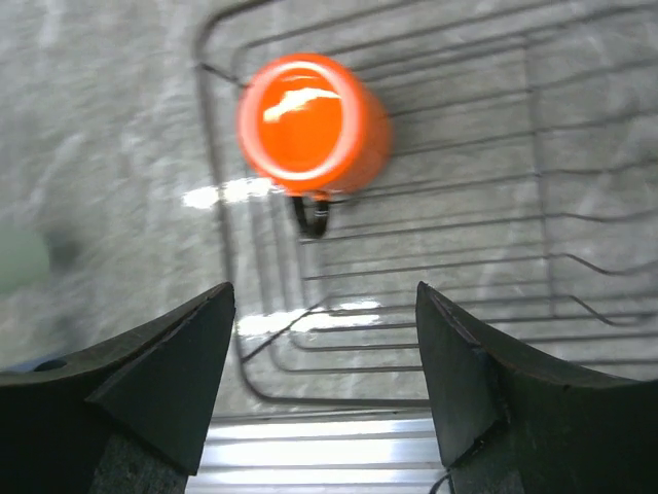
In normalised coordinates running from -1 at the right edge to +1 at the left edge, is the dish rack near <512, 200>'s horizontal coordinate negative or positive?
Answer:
negative
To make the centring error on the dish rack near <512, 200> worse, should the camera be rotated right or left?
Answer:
left
